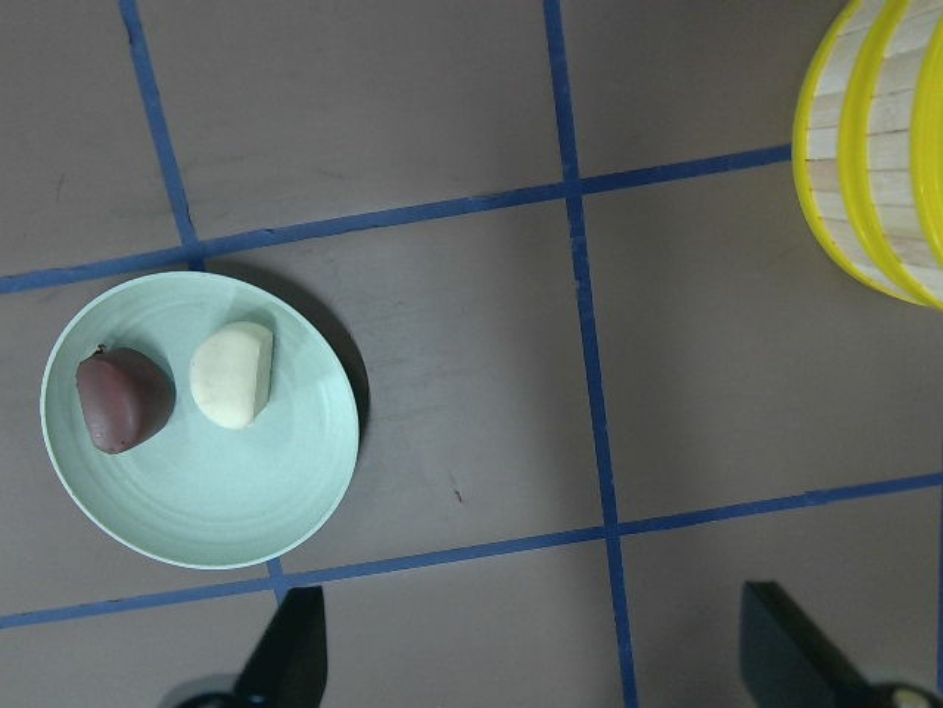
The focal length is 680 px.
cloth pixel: Not in the image.
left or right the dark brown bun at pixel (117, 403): Left.
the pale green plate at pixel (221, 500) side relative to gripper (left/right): Left.
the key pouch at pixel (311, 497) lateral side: Not in view.
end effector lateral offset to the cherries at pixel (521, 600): Can't see any cherries.
